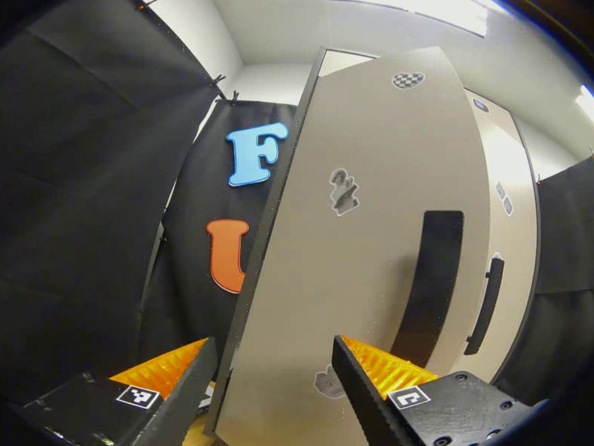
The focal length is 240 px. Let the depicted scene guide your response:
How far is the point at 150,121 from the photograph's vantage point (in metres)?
0.652

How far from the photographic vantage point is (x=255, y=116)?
3.309 ft

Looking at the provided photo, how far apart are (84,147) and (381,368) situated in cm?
78.5

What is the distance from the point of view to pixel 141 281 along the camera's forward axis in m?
0.706

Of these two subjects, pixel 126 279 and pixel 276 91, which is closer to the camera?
pixel 126 279

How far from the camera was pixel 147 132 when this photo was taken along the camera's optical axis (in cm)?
65.0

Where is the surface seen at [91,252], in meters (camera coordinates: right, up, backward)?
(-0.594, -0.092, -0.502)

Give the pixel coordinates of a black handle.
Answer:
[431,283]

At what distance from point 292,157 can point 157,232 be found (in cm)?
71.1

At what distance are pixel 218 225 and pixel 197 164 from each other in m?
0.316

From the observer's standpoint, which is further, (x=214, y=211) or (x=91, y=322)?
(x=214, y=211)

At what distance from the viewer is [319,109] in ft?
1.063

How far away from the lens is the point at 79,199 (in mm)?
453

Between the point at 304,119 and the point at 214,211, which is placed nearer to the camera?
the point at 304,119

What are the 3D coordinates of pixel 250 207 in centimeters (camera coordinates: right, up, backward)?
(-17.1, 6.7, -87.1)

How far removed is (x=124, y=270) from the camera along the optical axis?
2.057 feet

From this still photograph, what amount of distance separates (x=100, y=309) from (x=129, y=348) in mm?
214

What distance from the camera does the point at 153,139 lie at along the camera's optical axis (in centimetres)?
68.5
